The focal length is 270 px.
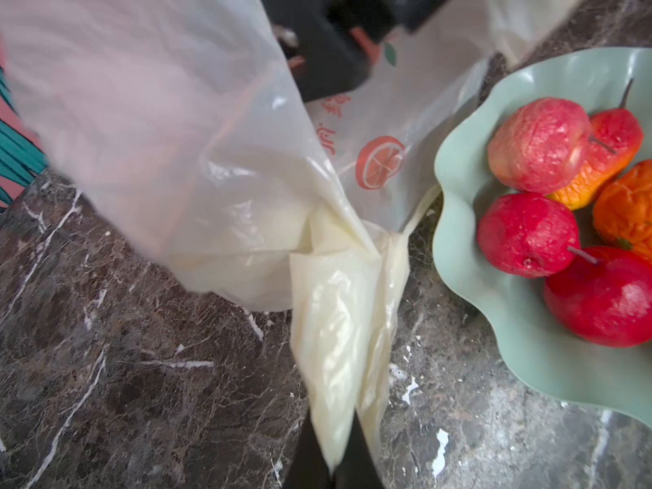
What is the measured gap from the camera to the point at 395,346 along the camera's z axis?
0.232 m

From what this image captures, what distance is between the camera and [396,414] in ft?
0.724

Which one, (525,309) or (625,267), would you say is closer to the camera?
(625,267)

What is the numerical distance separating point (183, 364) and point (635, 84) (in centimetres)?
42.9

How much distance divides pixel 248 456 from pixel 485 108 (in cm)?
32.4

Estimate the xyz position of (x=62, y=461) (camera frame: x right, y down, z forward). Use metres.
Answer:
(-0.264, 0.204, 0.285)

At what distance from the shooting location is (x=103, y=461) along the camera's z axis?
27.4cm

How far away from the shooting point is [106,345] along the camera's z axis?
0.303m

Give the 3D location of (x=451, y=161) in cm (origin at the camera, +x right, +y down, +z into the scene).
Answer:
(9.3, -5.8, 19.9)

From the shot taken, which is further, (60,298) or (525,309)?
(60,298)

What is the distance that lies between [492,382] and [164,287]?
0.320m

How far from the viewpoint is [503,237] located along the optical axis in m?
0.184

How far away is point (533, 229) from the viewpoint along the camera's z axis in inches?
6.82

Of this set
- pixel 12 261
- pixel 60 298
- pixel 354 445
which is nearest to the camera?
pixel 354 445

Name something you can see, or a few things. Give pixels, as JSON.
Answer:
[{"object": "bag", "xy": [341, 338]}]

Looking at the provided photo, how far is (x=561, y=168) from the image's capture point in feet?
0.548

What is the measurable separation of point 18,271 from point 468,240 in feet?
1.730

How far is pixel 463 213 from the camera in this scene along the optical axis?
198 mm
